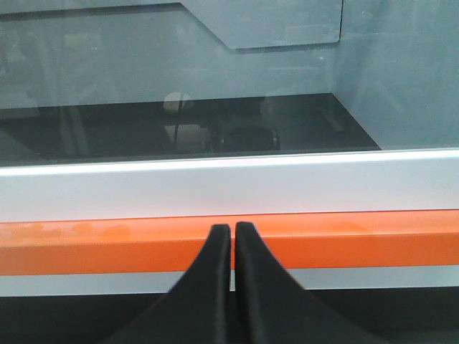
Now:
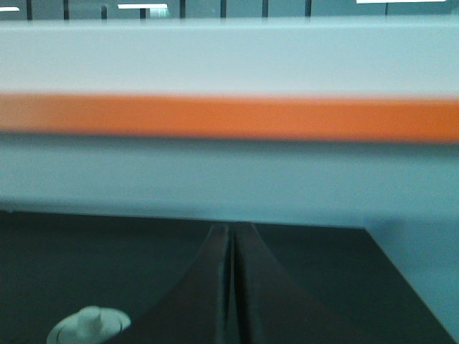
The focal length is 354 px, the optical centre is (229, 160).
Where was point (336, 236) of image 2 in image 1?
[297, 99]
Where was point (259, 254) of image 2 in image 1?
on the gripper
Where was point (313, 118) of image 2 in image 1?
out of view
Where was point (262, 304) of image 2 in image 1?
on the gripper
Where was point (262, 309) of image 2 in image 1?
on the gripper
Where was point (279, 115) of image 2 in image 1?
out of view
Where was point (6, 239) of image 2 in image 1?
out of view
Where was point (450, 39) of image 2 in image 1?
out of view
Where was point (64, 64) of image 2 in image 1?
out of view
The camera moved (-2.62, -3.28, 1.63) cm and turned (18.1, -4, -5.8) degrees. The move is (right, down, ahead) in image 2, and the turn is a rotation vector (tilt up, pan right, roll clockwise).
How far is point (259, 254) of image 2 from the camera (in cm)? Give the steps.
In image 1: it moves with the camera, so can't triangulate
Estimated depth ≈ 9.7 cm
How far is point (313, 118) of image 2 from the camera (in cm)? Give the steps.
In image 1: out of view, so can't triangulate
Estimated depth ≈ 19.4 cm
